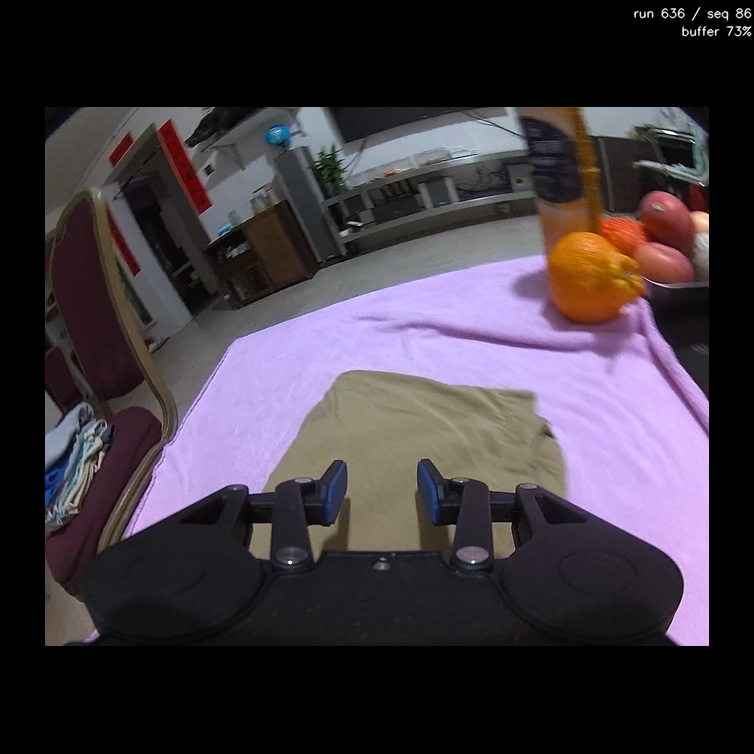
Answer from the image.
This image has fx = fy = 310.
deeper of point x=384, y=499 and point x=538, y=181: Point x=538, y=181.
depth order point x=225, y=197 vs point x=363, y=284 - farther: Point x=225, y=197.
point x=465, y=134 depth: 1.47 m.
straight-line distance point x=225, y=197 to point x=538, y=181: 2.60 m.
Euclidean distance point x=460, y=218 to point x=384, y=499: 2.19 m.
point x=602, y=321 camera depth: 0.24 m.
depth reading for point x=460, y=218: 1.85 m.
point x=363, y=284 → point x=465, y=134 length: 1.33 m.
